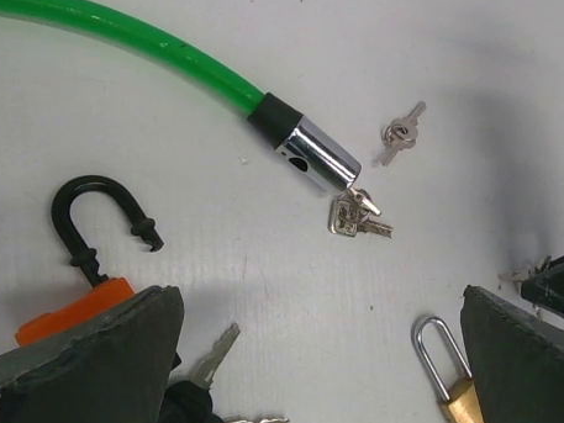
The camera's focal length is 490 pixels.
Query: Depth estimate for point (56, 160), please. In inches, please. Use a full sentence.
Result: Seen from the camera, point (56, 160) lies at a depth of 7.8 in.
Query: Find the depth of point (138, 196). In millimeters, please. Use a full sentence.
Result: The estimated depth of point (138, 196) from the camera is 211 mm.
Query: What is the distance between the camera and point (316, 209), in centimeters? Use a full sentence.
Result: The z-distance from the camera to point (316, 209) is 24.8 cm.
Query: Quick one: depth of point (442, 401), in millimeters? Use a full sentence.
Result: The distance between the lens and point (442, 401) is 265 mm.
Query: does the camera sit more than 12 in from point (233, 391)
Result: No
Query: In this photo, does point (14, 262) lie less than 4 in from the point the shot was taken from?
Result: No
